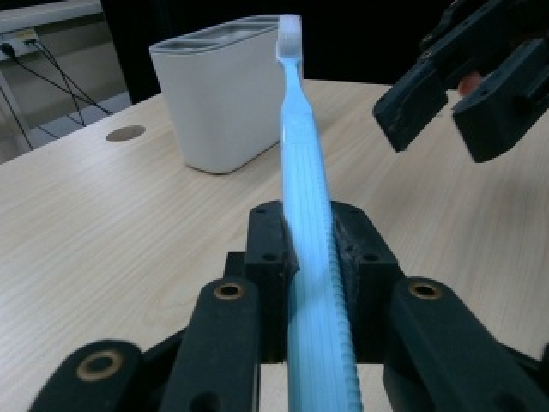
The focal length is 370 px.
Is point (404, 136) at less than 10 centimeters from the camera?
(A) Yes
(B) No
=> B
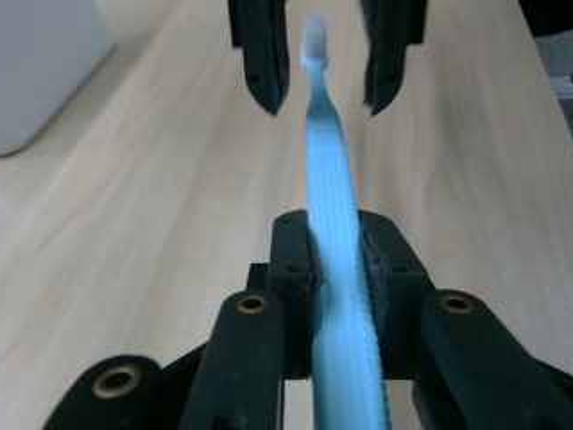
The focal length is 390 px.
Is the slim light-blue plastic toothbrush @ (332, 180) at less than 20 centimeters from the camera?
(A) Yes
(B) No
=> A
